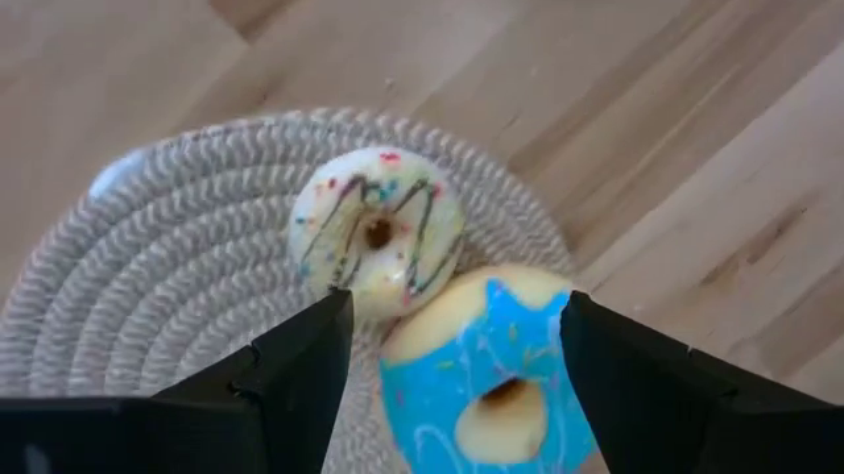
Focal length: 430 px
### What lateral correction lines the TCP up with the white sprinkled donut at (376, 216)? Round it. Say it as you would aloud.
Two centimetres left

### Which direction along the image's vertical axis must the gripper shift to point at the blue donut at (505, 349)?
Down

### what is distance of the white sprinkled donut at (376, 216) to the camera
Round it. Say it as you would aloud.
Eleven centimetres

